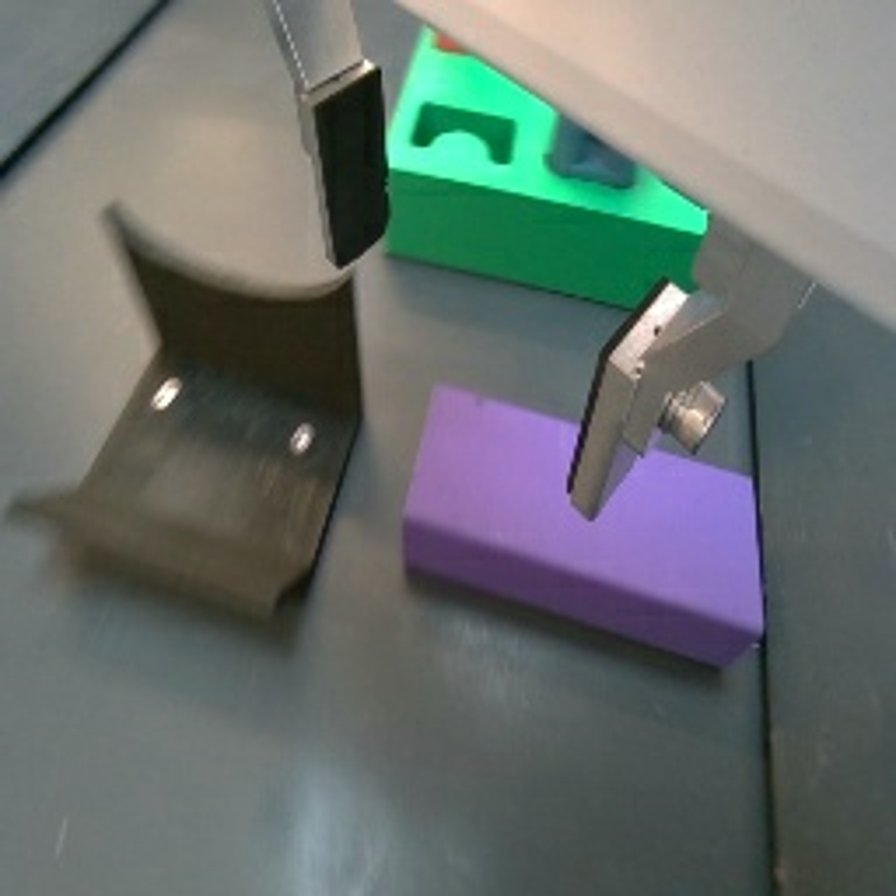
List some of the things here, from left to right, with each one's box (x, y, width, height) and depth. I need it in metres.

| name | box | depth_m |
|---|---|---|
| black metal bracket | [14, 206, 346, 410] | 0.267 |
| green block | [385, 32, 322, 276] | 0.309 |
| purple block | [402, 385, 361, 280] | 0.228 |

